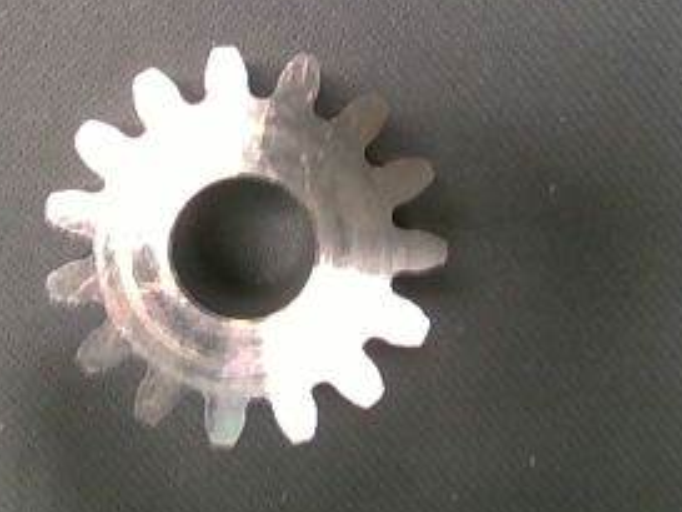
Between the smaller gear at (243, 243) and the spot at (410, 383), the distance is 0.029m.
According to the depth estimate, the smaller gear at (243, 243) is 0.120m from the camera.
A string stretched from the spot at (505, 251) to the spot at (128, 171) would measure 0.050m.
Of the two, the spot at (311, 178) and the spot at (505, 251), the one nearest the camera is the spot at (311, 178).
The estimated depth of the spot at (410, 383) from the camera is 0.128m.
